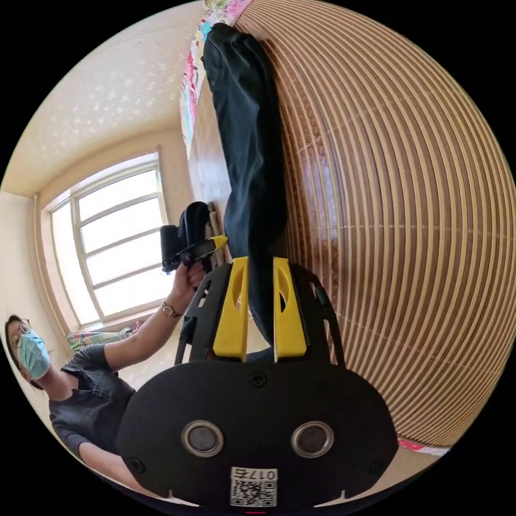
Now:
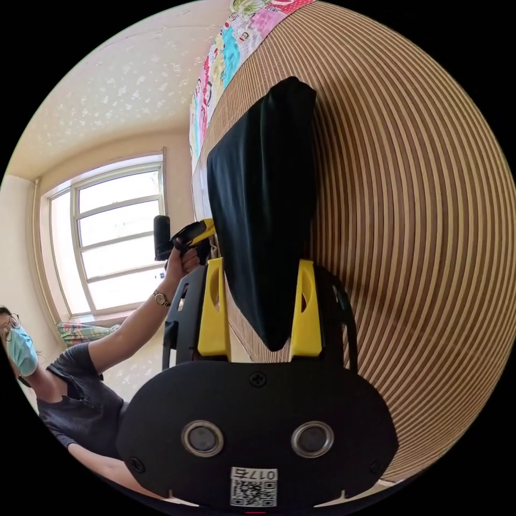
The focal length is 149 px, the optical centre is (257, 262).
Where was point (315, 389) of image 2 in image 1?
on the gripper
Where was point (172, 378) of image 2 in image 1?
on the gripper
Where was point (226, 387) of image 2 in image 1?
on the gripper
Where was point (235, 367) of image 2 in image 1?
on the gripper
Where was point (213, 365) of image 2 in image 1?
on the gripper
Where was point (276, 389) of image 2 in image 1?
on the gripper
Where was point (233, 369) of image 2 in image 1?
on the gripper
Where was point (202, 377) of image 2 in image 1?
on the gripper
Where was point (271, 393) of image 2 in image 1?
on the gripper
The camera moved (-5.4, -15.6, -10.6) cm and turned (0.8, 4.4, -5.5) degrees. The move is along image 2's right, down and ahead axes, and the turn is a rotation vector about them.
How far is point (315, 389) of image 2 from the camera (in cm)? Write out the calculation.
Same point in image 1: it moves with the camera, so can't triangulate
Depth ≈ 4.0 cm
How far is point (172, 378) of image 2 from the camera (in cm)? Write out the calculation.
Same point in image 1: it moves with the camera, so can't triangulate
Depth ≈ 4.1 cm
